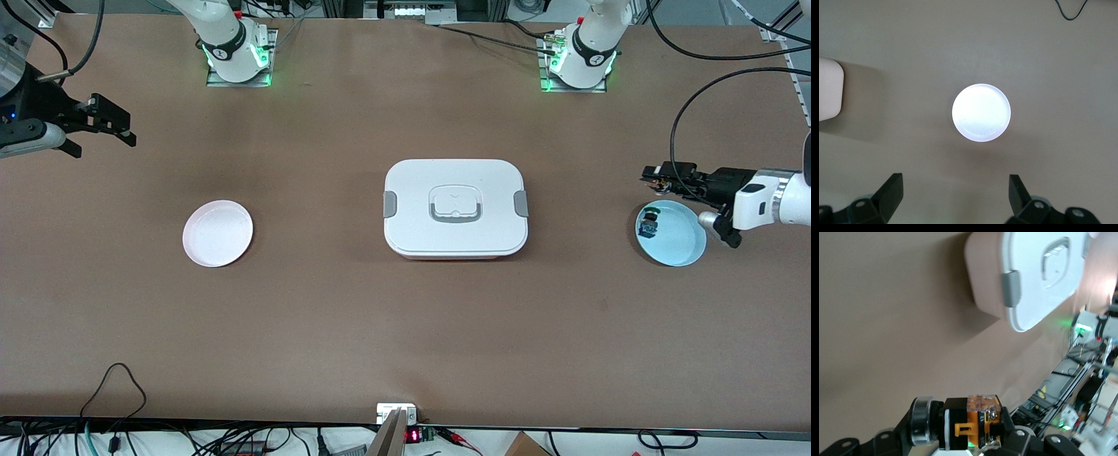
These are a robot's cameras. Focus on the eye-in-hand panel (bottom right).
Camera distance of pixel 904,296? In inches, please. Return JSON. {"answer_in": 14.1}
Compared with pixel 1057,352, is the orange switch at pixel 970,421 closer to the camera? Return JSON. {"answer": true}
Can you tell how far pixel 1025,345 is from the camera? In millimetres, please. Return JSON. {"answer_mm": 754}
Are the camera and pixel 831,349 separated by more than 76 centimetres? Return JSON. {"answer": false}
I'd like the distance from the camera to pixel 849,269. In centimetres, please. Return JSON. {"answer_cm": 28.7}
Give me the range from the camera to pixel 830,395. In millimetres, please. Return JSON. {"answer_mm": 324}
